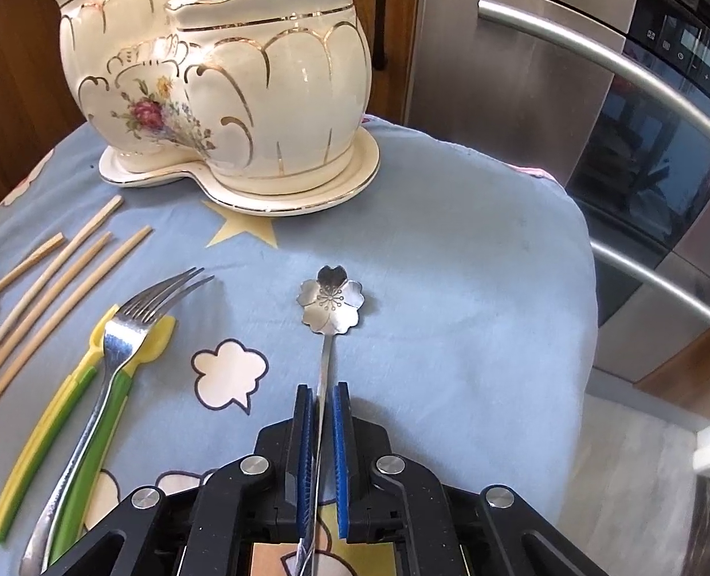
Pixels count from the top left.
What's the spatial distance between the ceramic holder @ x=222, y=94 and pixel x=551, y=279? about 0.174 m
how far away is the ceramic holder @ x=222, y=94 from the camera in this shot about 0.109 m
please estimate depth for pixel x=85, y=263 about 0.154 m
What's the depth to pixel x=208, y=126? about 0.123 m
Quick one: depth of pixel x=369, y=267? about 0.163 m
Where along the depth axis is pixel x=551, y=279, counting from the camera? about 0.166 m
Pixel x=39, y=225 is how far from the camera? about 0.169 m
